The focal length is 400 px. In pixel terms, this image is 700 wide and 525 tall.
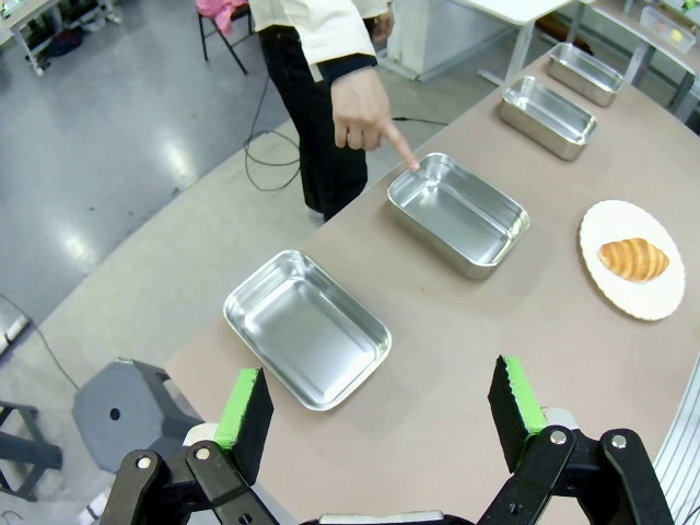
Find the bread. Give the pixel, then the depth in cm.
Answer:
(632, 259), 50.0 cm

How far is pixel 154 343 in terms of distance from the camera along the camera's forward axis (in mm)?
1423

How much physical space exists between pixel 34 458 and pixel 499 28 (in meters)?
3.505

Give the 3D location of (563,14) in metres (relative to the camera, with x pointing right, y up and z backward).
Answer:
(1.812, 2.150, -2.519)

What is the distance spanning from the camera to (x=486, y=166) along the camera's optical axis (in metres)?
0.633

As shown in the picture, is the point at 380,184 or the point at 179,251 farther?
the point at 179,251

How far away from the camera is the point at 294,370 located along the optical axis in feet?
1.548

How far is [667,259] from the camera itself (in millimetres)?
505

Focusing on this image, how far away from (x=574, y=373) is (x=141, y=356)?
148.0 cm

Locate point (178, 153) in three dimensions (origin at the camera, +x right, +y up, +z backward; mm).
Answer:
(-898, 602, -1893)

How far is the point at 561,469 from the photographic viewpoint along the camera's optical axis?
0.077 m

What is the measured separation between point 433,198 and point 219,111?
1853 mm

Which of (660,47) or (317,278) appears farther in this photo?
(660,47)

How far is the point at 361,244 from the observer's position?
1.837 ft

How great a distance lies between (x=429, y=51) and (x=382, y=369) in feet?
6.806

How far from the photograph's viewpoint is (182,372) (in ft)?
1.527

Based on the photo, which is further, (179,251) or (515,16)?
(179,251)

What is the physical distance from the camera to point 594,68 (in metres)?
0.759
